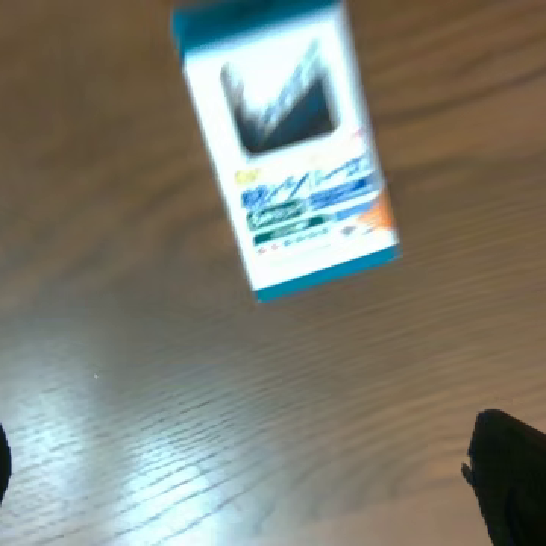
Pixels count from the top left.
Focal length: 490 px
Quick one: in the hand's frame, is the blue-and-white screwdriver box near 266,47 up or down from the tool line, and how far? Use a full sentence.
The up/down offset of the blue-and-white screwdriver box near 266,47 from the tool axis, in the gripper frame, is 71 mm up.
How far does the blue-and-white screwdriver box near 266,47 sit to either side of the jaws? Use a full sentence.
Taken left-right from the claw, the blue-and-white screwdriver box near 266,47 is located 16 mm to the right.
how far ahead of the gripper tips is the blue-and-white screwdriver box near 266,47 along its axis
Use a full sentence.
The gripper's remaining advance to be level with the blue-and-white screwdriver box near 266,47 is 173 mm.
